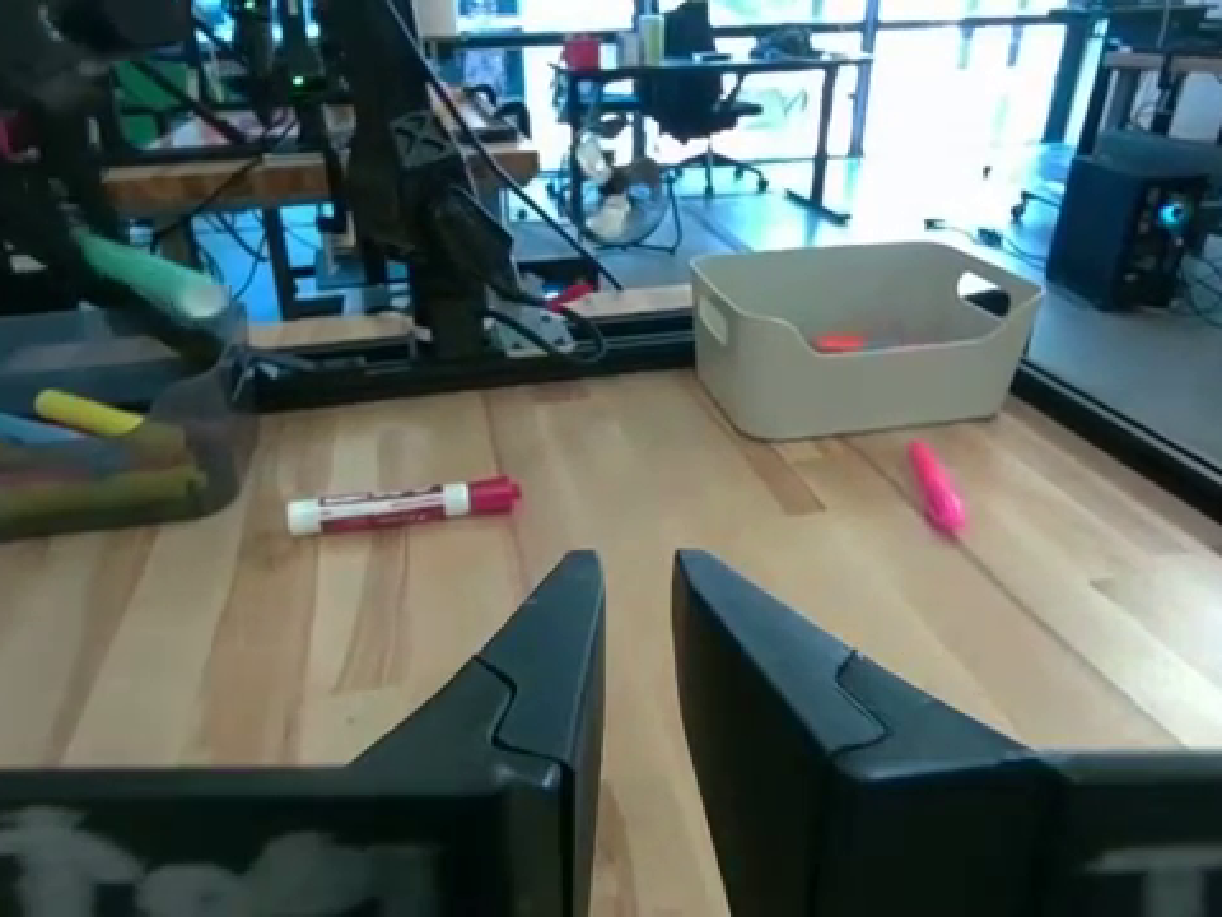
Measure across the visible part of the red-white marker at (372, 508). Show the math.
Actual span ≈ 12.0 cm
Edges: (285, 519), (518, 492)
Span in pixels = sqrt((518 - 285)^2 + (519 - 492)^2) = 235 px
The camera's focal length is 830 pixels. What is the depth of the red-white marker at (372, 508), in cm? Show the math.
Depth = focal length * actual span / span in pixels = 830 * 12.0 / 235 = 42.4 cm
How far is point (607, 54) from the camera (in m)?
3.668
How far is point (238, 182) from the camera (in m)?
1.438
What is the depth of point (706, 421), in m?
0.538
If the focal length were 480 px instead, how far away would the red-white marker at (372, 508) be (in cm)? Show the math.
Depth = focal length * actual span / span in pixels = 480 * 12.0 / 235 = 24.5 cm
